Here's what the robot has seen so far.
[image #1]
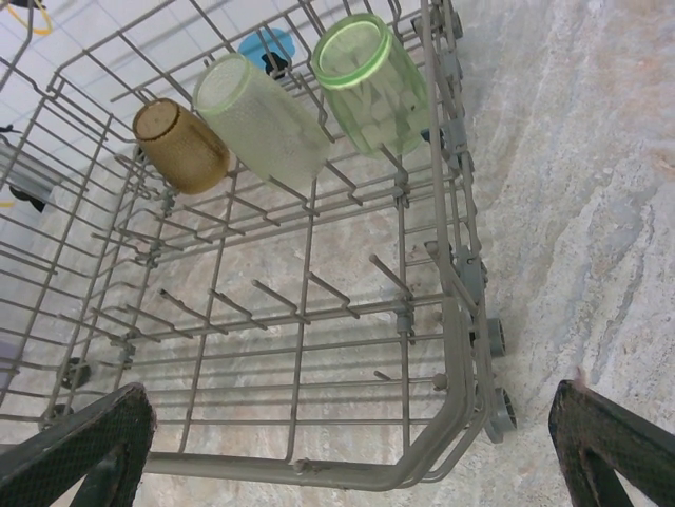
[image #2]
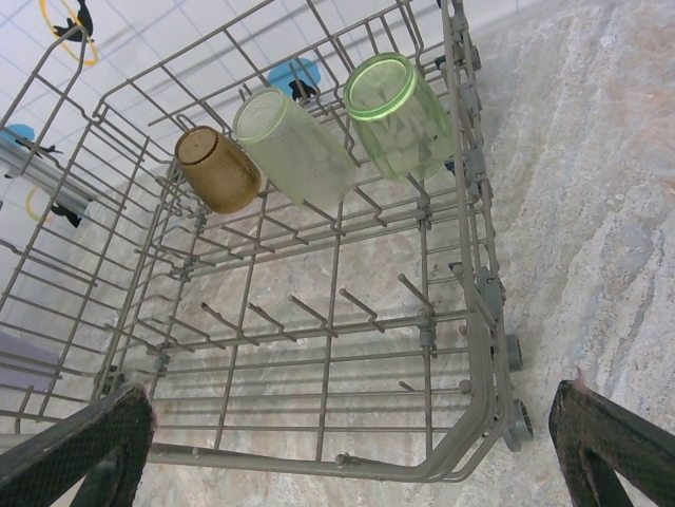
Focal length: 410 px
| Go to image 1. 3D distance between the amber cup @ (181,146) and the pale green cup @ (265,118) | 10.7 cm |
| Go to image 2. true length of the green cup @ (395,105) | 11.4 cm |
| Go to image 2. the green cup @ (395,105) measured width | 7.3 cm |
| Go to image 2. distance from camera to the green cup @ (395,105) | 32.0 cm |
